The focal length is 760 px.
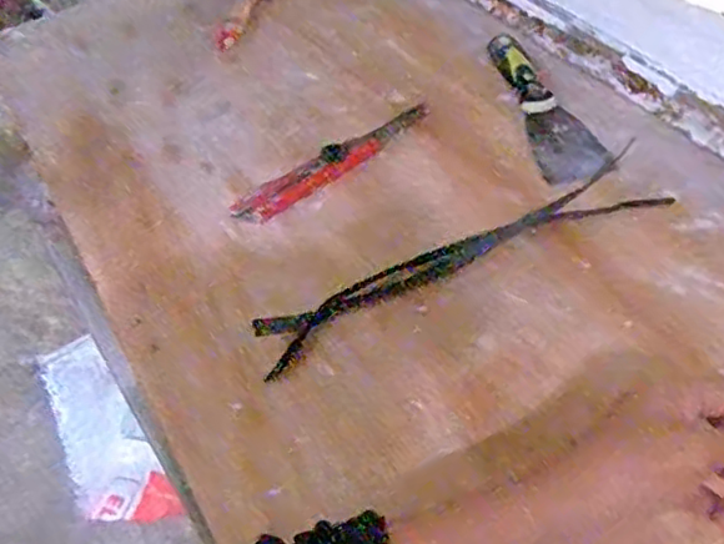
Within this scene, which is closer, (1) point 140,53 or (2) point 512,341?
(2) point 512,341

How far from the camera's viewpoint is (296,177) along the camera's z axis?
1.965 ft

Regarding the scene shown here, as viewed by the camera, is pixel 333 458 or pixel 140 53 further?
pixel 140 53

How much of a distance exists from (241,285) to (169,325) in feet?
0.186

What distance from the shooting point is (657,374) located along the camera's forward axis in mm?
455

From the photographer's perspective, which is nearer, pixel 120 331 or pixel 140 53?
pixel 120 331

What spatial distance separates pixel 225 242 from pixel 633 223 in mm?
297

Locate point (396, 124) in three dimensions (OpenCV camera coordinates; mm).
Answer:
(29, -124, 636)

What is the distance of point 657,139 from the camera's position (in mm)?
603

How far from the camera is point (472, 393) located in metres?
0.465

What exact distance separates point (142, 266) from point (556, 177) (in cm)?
31.9

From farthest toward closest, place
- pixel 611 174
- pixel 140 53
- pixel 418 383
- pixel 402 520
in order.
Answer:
1. pixel 140 53
2. pixel 611 174
3. pixel 418 383
4. pixel 402 520

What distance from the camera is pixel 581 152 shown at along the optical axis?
1.983ft

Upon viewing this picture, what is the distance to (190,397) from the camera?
47.4 cm

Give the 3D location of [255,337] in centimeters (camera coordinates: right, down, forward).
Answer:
(-7.0, 4.3, 49.9)

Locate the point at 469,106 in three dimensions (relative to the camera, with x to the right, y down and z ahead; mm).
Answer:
(92, -141, 646)

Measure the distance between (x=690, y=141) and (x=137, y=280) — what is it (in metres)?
0.437

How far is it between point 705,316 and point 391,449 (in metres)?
0.224

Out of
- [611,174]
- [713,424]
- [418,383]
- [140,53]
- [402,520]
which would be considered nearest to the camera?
[713,424]

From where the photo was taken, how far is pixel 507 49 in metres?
0.676

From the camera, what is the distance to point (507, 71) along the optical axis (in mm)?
669

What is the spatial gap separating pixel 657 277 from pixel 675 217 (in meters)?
0.060

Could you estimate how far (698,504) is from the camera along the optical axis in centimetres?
36.2
